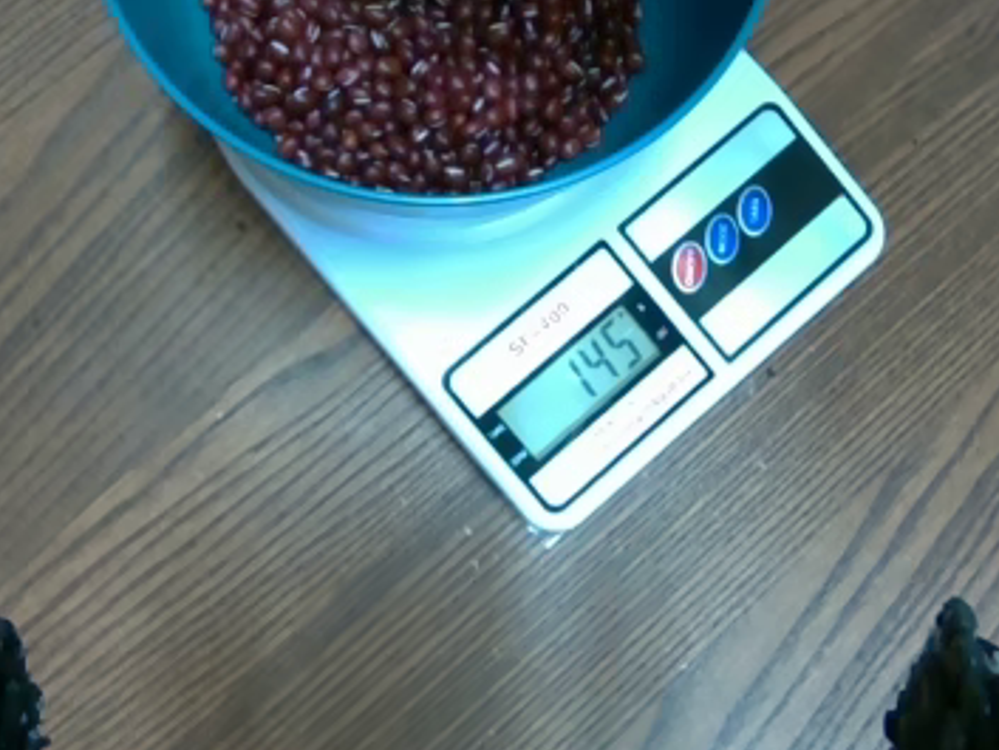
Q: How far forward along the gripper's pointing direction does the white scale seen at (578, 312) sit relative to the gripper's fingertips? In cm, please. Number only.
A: 19.1
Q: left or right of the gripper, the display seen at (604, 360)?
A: right
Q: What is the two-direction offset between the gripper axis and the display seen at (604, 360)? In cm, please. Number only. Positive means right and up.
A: (+3.7, -5.7)
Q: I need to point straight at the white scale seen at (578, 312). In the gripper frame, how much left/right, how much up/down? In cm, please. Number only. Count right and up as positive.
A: (+2.9, -4.4)
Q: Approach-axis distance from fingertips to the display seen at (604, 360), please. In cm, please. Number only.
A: 18.4
